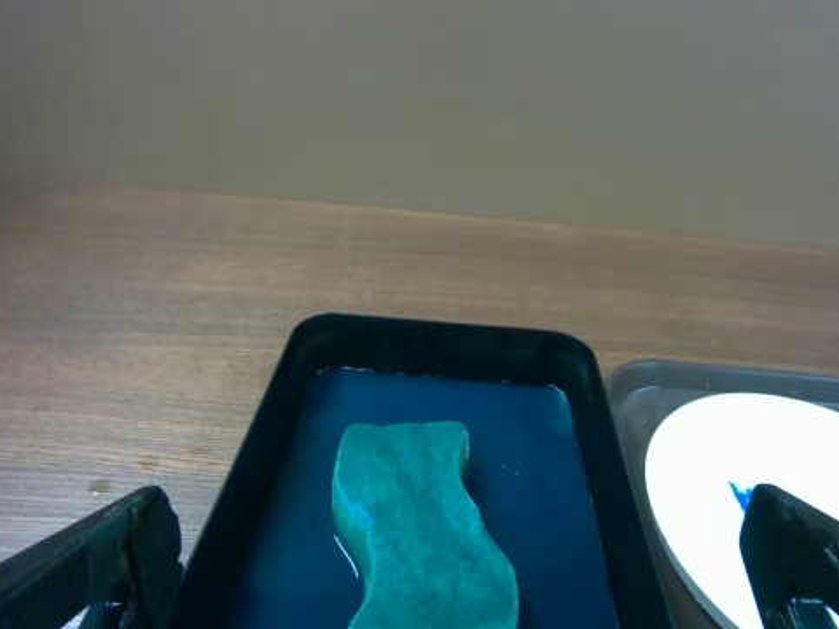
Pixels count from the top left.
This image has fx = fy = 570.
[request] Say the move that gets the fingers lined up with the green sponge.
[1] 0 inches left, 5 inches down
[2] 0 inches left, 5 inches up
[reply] 1
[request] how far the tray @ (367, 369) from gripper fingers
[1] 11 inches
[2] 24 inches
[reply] 1
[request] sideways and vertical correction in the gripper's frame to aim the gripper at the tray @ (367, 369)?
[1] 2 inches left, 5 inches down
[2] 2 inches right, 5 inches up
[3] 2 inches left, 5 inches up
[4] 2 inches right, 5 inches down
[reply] 1
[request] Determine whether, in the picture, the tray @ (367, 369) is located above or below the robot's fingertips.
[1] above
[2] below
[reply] 1
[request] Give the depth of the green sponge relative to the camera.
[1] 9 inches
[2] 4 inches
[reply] 1
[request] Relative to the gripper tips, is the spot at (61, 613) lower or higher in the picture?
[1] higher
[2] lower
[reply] 2
